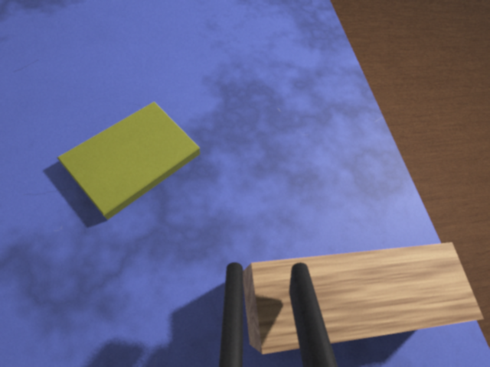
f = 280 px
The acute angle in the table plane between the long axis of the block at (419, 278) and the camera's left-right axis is 7°.
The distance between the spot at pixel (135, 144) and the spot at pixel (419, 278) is 16.9 centimetres.
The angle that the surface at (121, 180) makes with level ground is 0°.
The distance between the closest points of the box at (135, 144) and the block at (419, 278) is 7.3 centimetres.
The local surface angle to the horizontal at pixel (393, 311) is 0°.
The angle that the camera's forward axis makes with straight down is 25°.
